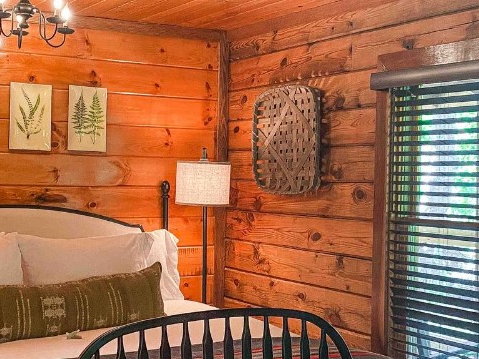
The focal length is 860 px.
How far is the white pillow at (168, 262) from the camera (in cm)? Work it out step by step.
Edge pixels: (159, 229), (166, 301)
True span ≈ 36.5 cm
Apparent span = sqrt((166 - 159)^2 + (301 - 229)^2) = 72 px
Distance from the camera = focal length * true span / apparent span = 860 * 36.5 / 72 = 436.0 cm
